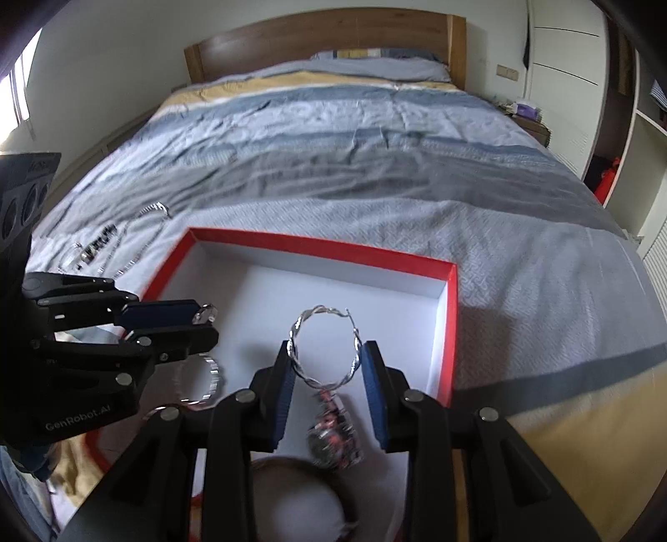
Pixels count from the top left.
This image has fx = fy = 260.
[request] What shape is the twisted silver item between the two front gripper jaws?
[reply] A round hoop.
[request] What is the distance between the camera and point (334, 356)?
[reply] About 0.155 m from the camera.
[request] The point at pixel (333, 437) closer than 0.08 m to the lens? Answer yes or no.
[reply] no
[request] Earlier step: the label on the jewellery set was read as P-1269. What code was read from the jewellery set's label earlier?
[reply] The code read from the label was P-1269.
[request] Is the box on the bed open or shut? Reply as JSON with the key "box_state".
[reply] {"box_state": "open"}
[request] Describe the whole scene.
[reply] The photo shows a bedroom with a large bed covered in striped grey, blue and yellow bedding. A white box with a red rim sits on the bed with some jewellery in it, and more jewellery lies on the cover to the left. Black gripper jaws reach in from the bottom, and another black gripper is on the left.
